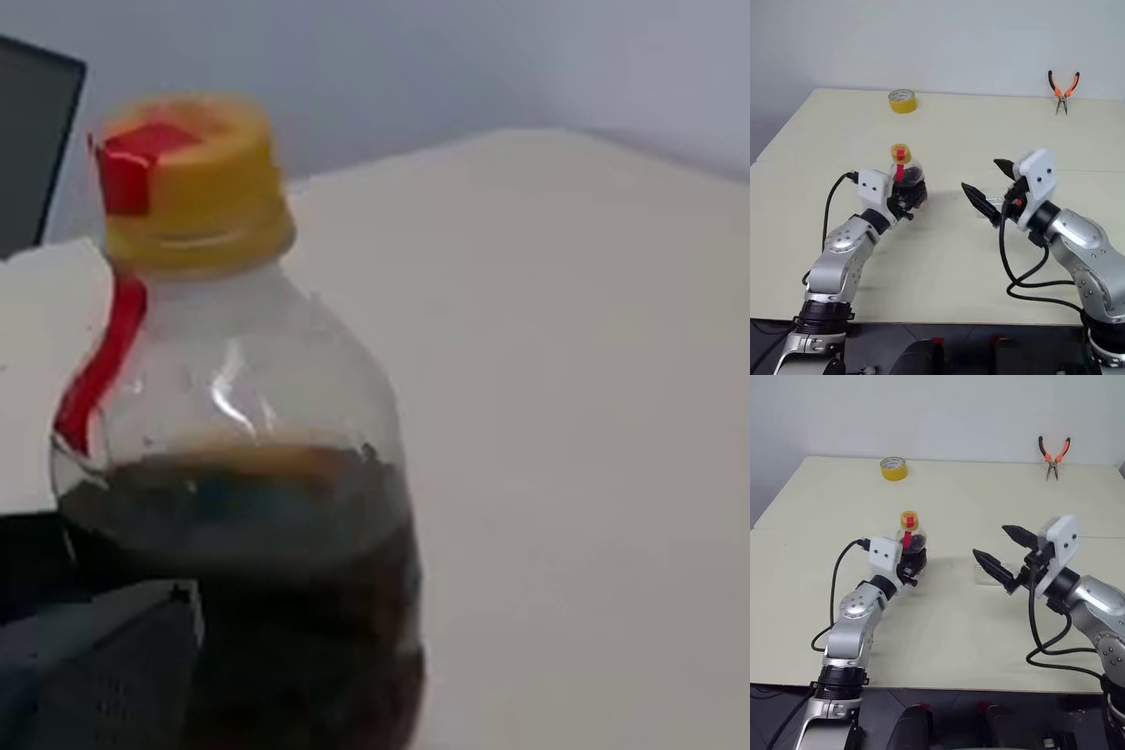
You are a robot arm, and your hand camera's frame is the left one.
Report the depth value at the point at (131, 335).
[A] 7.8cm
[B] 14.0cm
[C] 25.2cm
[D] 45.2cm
[C] 25.2cm
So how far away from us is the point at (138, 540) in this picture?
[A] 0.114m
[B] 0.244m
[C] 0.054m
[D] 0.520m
[B] 0.244m
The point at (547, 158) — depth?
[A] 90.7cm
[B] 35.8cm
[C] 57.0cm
[A] 90.7cm
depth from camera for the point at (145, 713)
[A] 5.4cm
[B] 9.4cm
[B] 9.4cm
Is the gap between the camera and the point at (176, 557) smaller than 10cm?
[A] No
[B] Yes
[A] No
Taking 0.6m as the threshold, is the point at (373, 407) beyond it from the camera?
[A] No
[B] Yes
[A] No
